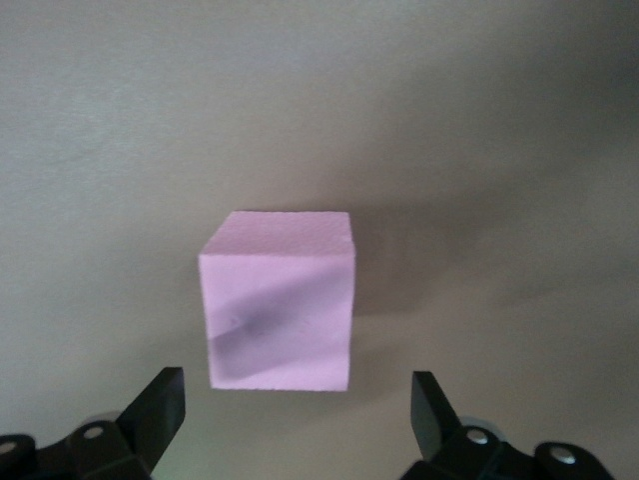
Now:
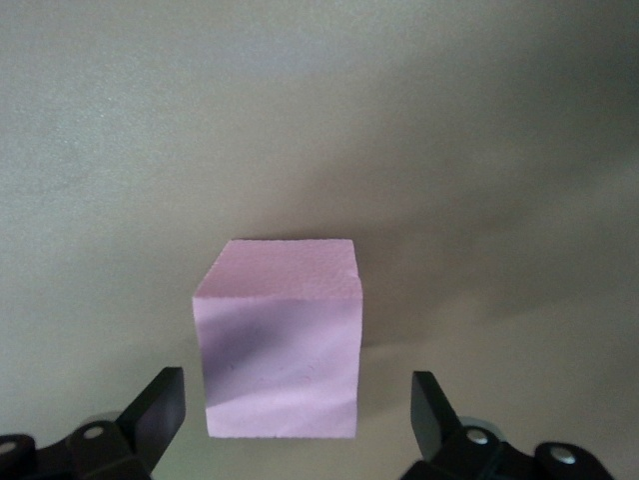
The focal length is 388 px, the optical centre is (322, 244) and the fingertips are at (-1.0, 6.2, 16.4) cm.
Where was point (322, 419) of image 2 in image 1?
[317, 373]
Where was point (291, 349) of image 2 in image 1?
[288, 304]
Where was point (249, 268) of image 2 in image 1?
[251, 233]
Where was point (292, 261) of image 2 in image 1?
[291, 228]
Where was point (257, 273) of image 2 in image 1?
[258, 237]
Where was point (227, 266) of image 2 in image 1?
[230, 231]
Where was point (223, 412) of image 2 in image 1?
[225, 364]
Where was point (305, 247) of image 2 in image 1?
[303, 217]
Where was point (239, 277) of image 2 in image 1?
[241, 240]
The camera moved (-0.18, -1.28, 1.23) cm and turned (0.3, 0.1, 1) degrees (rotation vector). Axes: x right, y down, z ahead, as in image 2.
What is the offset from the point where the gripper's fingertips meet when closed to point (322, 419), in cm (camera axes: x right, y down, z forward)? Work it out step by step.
Same point in image 1: (317, 373)
Lens distortion: small
Without the rotation = (317, 373) rotated by (-0.3, -0.1, -1) degrees = (319, 375)
Shift in y = 375 - 419 = -44 px
Pixels from centre = 375 - 244 = 131 px
Depth = (focal length * move down - pixels from centre * move ahead) / shift = (388 * (-1.28) - 131 * 1.23) / (-44) = (-496.64 - 161.13) / (-44) = -657.77 / (-44) = 14.9 cm
Right of the camera = (x - centre x) * depth / focal length = (322 - 322) * 14.9 / 388 = 0.0 cm
Down from the camera = (y - centre y) * depth / focal length = (419 - 244) * 14.9 / 388 = 6.7 cm
From the fingertips = (right, down, depth) - fingertips = (0.0, 6.7, 14.9) - (-1.0, 6.2, 16.4) = (1.0, 0.5, -1.5) cm
Would closing now pinch that exact spot? yes
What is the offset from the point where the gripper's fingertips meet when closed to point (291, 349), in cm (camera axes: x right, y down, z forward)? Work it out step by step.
Same point in image 1: (288, 304)
Lens distortion: small
Without the rotation = (288, 304) rotated by (-0.3, -0.1, -1) degrees = (288, 307)
Shift in y = 307 - 349 = -42 px
Pixels from centre = 307 - 244 = 63 px
Depth = (focal length * move down - pixels from centre * move ahead) / shift = (388 * (-1.28) - 63 * 1.23) / (-42) = (-496.64 - 77.49) / (-42) = -574.13 / (-42) = 13.7 cm
Right of the camera = (x - centre x) * depth / focal length = (291 - 322) * 13.7 / 388 = -1.1 cm
Down from the camera = (y - centre y) * depth / focal length = (349 - 244) * 13.7 / 388 = 3.7 cm
From the fingertips = (right, down, depth) - fingertips = (-1.1, 3.7, 13.7) - (-1.0, 6.2, 16.4) = (-0.1, -2.5, -2.7) cm
Would closing now pinch that exact spot? no
